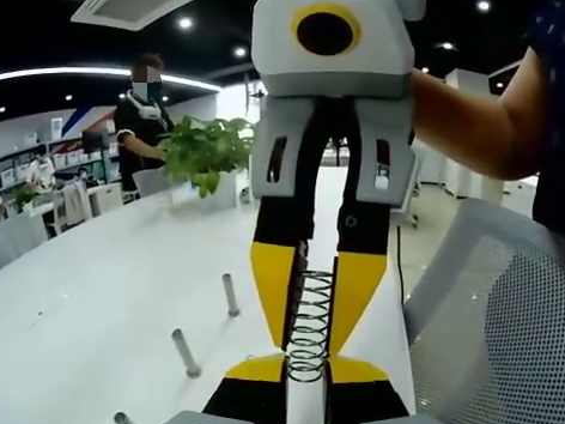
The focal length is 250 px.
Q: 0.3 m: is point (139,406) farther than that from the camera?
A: no
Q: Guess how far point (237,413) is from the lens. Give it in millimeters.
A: 55 mm
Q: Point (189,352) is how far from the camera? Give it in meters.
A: 0.202 m
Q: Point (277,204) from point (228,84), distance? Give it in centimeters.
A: 582.0 cm
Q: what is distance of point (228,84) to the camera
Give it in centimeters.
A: 504.7 cm
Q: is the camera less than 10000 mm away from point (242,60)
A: yes
